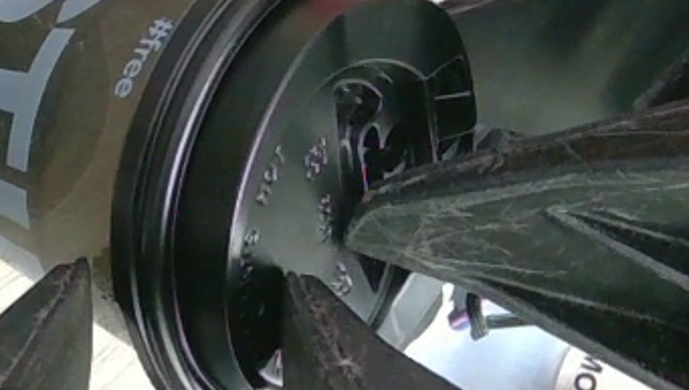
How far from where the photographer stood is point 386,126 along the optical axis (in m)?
0.160

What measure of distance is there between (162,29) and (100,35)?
1.5 cm

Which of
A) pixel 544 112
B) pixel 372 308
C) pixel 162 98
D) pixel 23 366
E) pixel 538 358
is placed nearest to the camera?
pixel 23 366

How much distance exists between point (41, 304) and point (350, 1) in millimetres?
67

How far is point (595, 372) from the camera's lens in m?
0.819

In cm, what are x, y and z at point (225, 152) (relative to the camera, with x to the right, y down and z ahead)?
(-1.8, -0.6, 12.9)

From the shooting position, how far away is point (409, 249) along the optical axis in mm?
166

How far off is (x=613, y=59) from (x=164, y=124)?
109 millimetres

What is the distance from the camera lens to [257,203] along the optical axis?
134 millimetres

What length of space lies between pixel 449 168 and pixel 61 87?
0.069 metres

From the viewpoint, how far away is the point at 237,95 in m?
0.130

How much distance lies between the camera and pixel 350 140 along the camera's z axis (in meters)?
0.153

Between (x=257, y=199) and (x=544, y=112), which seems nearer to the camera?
(x=257, y=199)

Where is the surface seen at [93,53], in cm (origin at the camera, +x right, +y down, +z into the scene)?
(-4.3, -2.4, 14.3)

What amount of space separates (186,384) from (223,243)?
26 mm

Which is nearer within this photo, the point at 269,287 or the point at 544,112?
the point at 269,287

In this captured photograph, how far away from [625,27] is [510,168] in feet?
0.183

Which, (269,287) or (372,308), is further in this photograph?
(372,308)

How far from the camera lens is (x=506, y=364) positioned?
675 mm

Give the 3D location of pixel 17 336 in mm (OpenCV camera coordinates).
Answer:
(-41, 18, 104)

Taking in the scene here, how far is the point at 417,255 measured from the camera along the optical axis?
16.8 cm

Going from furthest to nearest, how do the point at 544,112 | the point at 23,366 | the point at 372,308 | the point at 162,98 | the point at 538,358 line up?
the point at 538,358, the point at 544,112, the point at 372,308, the point at 162,98, the point at 23,366

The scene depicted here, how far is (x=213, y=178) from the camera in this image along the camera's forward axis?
0.129 m
